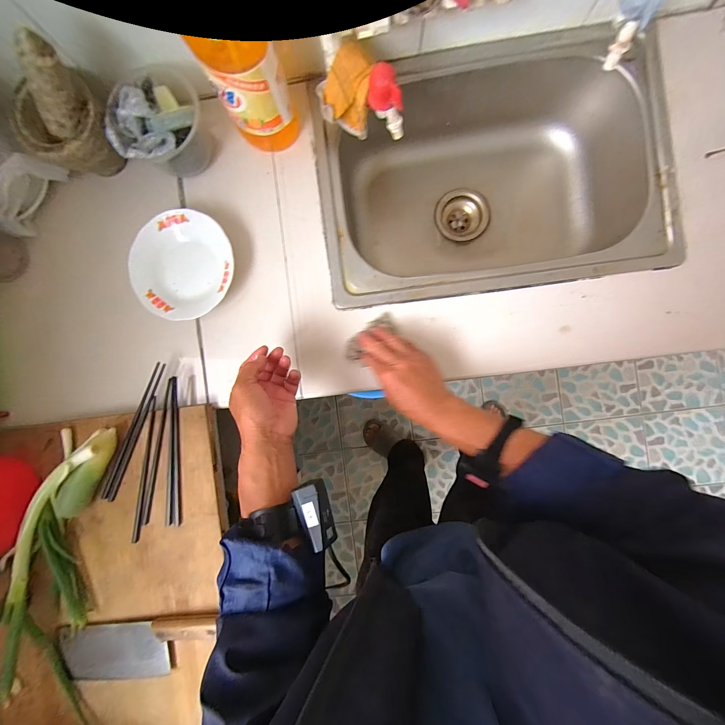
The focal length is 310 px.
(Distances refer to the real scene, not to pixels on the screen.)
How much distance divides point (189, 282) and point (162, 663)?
0.615 meters

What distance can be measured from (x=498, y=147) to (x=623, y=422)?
1203 mm

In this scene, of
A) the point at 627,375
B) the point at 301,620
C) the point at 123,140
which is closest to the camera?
the point at 301,620

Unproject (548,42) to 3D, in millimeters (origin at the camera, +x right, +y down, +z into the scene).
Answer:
(291, -500, 484)

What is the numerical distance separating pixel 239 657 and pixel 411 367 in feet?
1.107

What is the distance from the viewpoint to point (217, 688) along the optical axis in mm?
253

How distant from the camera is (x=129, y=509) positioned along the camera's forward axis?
1.657 ft

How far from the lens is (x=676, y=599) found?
164 millimetres

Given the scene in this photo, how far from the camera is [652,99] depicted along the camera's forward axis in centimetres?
47.5

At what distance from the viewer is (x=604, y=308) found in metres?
0.487

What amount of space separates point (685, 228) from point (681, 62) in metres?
0.277

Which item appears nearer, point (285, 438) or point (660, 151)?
point (285, 438)

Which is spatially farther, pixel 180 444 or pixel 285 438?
pixel 180 444

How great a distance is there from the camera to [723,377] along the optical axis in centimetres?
120.7

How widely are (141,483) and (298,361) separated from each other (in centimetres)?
32.2

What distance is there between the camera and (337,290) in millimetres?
504

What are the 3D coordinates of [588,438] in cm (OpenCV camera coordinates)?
(91.0, 30.5, 125.0)

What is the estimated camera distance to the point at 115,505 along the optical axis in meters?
0.510

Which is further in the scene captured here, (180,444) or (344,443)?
(344,443)

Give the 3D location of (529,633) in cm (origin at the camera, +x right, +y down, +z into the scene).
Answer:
(8.8, 14.3, 16.3)

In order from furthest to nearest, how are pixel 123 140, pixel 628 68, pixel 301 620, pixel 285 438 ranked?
pixel 628 68
pixel 123 140
pixel 285 438
pixel 301 620

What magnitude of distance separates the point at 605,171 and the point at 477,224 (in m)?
0.225

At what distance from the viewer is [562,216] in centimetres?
61.0
